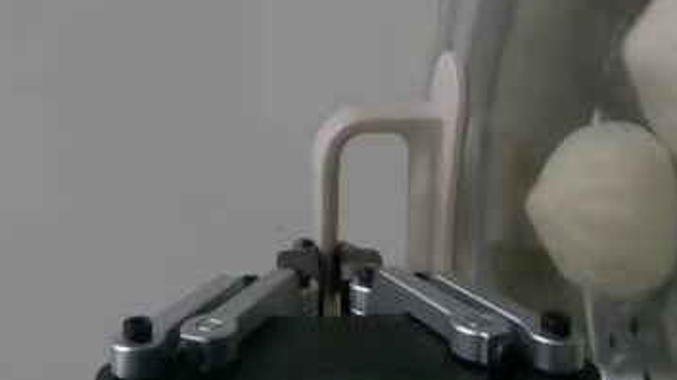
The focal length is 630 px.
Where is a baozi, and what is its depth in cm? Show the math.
Location: (605, 192)
Endpoints: (603, 123), (603, 294)
Size in the image = 294 - 123 = 171 px
True size ≈ 7.3 cm
Depth = focal length × true size / size in the image = 630 × 7.3 / 171 = 26.9 cm
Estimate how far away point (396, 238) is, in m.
0.556
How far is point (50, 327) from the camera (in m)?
0.578
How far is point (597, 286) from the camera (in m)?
0.265
